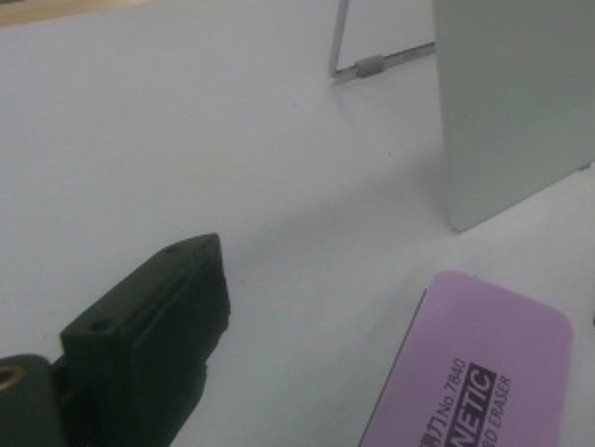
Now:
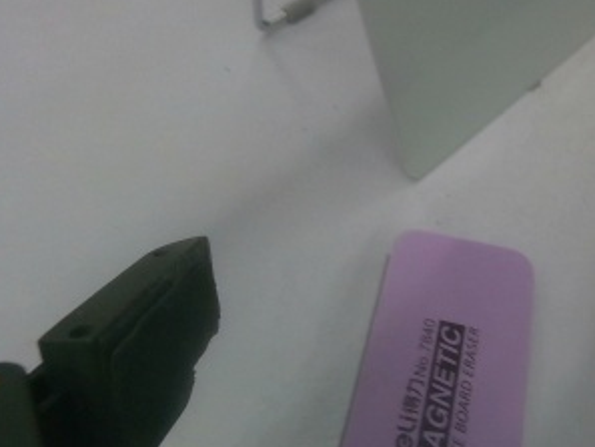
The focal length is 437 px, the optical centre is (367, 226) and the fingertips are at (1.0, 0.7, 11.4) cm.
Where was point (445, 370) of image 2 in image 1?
[470, 415]
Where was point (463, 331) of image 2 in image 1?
[494, 378]
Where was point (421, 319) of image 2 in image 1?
[451, 358]
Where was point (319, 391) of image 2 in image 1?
[329, 421]
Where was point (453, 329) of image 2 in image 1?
[483, 374]
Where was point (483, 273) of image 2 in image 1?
[521, 324]
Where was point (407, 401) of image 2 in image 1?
[426, 440]
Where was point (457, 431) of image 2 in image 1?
out of view
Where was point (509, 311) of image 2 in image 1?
[545, 367]
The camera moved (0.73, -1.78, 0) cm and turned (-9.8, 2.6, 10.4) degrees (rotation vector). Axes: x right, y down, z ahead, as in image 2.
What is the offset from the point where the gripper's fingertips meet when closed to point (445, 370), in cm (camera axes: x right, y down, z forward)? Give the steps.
In image 1: (470, 415)
Lens distortion: small
Corrected for the turn = (470, 415) rotated by (9.8, -2.6, -10.4) degrees = (468, 312)
Shift in y = 312 − 370 = -58 px
Pixels from centre = 312 − 226 = 86 px
Depth = (focal length × move down − pixels from centre × move ahead) / shift = (437 × (-1.78) − 86 × 0) / (-58) = (-777.86 − 0) / (-58) = -777.86 / (-58) = 13.4 cm
Right of the camera = (x − centre x) × depth / focal length = (445 − 367) × 13.4 / 437 = 2.4 cm
Down from the camera = (y − centre y) × depth / focal length = (370 − 226) × 13.4 / 437 = 4.4 cm
From the fingertips = (right, down, depth) − fingertips = (2.4, 4.4, 13.4) − (1.0, 0.7, 11.4) = (1.4, 3.7, 2.0) cm
Between the fingers? no
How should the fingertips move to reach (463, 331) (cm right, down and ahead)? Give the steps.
In image 1: (494, 378)
Lens distortion: small
Corrected for the turn = (494, 378) rotated by (9.8, -2.6, -10.4) degrees = (486, 275)
Shift in y = 275 − 331 = -56 px
Pixels from centre = 275 − 226 = 49 px
Depth = (focal length × move down − pixels from centre × move ahead) / shift = (437 × (-1.78) − 49 × 0) / (-56) = (-777.86 − 0) / (-56) = -777.86 / (-56) = 13.9 cm
Right of the camera = (x − centre x) × depth / focal length = (463 − 367) × 13.9 / 437 = 3.1 cm
Down from the camera = (y − centre y) × depth / focal length = (331 − 226) × 13.9 / 437 = 3.3 cm
From the fingertips = (right, down, depth) − fingertips = (3.1, 3.3, 13.9) − (1.0, 0.7, 11.4) = (2.1, 2.6, 2.5) cm
Between the fingers? no
